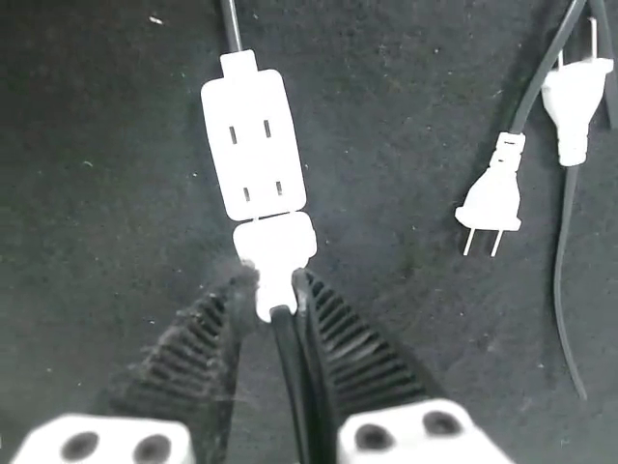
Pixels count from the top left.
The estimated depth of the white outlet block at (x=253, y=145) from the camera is 14.8 cm.
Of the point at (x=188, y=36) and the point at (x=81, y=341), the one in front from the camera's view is the point at (x=188, y=36).
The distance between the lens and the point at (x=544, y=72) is 15.7 cm.
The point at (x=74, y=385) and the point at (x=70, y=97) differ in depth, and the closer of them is the point at (x=70, y=97).
